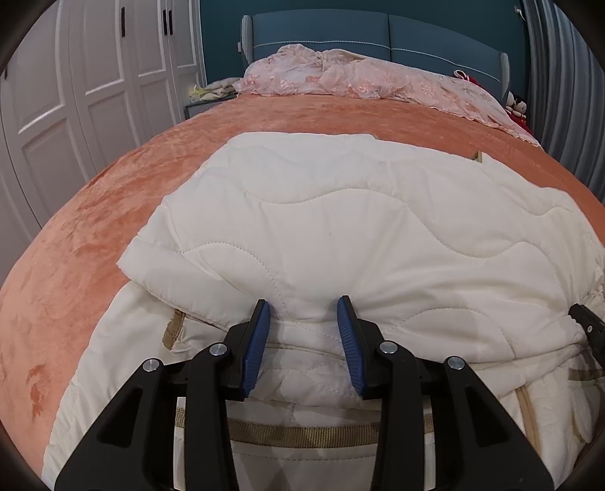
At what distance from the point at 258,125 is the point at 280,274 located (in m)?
0.44

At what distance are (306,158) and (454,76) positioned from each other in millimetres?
1575

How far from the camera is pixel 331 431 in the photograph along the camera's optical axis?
76mm

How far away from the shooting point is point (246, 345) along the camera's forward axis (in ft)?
0.25

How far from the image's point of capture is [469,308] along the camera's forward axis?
0.299 ft

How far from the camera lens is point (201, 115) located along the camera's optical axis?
0.64 metres

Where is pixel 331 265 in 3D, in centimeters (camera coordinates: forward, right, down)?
(11.9, 1.5, 1.1)

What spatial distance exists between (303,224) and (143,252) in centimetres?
9.9

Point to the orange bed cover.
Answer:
(94,226)

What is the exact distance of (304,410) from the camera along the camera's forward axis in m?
0.08

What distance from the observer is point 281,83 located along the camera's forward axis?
2.936 feet

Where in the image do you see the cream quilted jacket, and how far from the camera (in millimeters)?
[340,226], 129 millimeters

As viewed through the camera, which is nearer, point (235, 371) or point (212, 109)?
point (235, 371)

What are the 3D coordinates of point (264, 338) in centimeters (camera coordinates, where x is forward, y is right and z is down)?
(9.2, -1.6, 4.0)

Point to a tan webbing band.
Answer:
(302, 432)

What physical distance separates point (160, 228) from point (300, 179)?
10.0 centimetres

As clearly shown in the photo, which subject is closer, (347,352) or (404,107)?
(347,352)

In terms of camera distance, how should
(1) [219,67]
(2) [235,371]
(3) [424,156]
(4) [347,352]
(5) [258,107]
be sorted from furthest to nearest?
(1) [219,67] > (5) [258,107] > (3) [424,156] > (4) [347,352] > (2) [235,371]

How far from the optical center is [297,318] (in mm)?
111

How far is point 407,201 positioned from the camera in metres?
0.13
